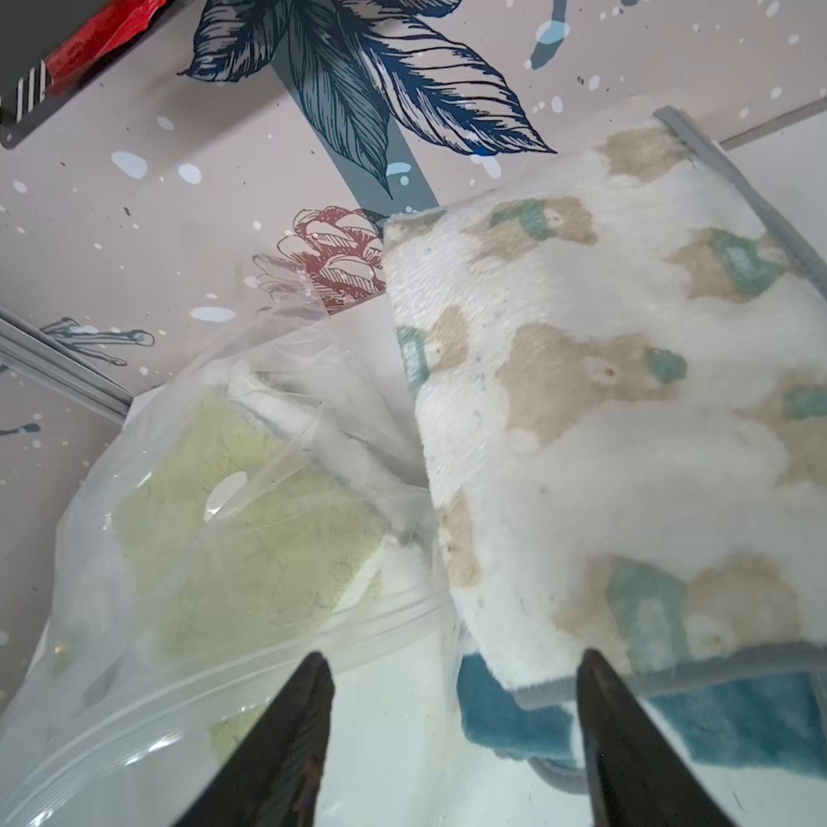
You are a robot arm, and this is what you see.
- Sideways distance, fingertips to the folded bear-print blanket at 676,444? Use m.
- 0.095 m to the right or so.
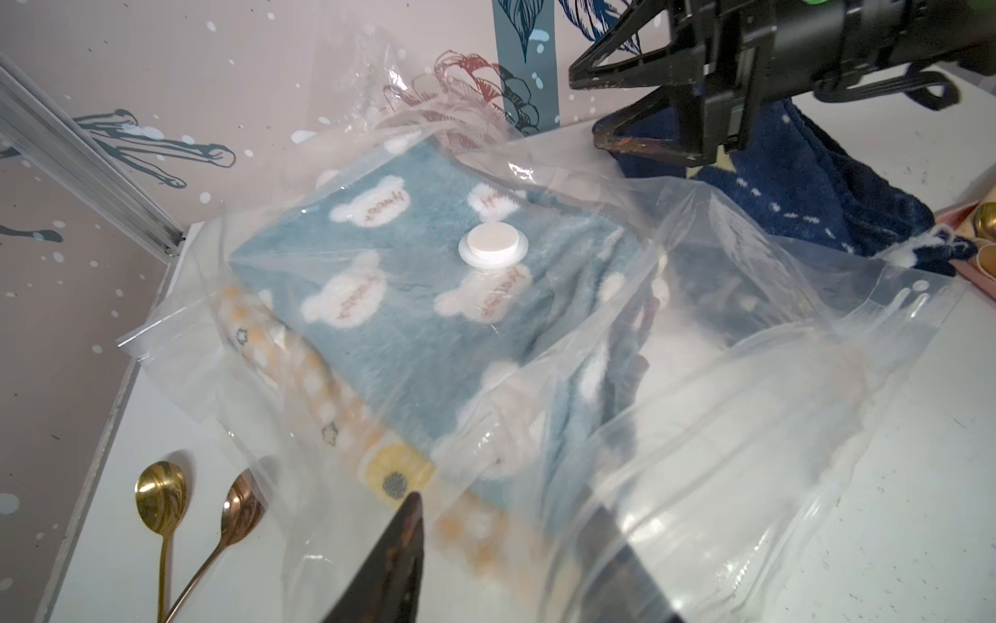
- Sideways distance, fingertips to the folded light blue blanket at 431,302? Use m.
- 0.048 m to the left or so.
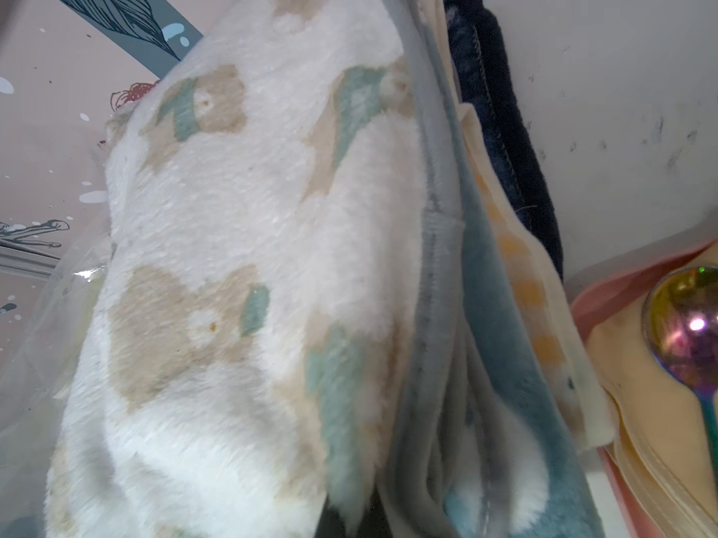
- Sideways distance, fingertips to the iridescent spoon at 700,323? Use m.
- 0.157 m to the right or so.
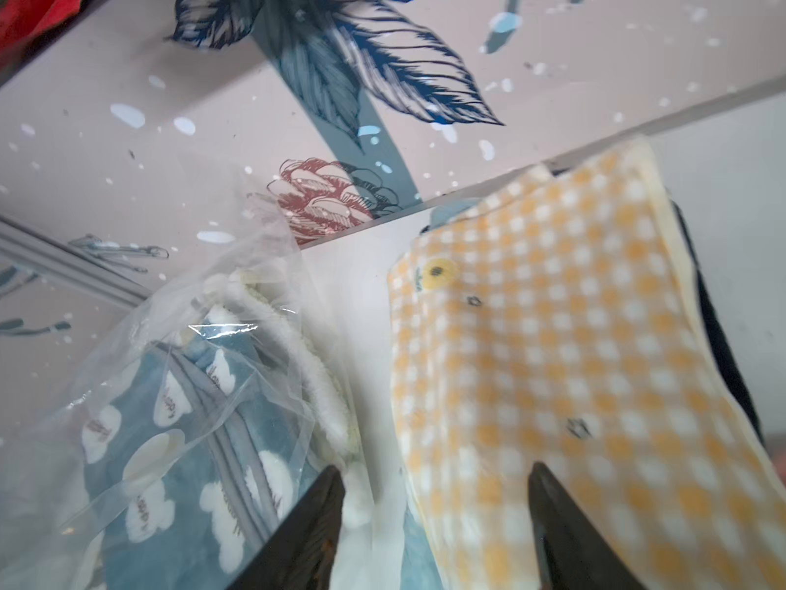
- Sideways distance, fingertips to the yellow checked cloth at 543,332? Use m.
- 0.082 m to the right or so.
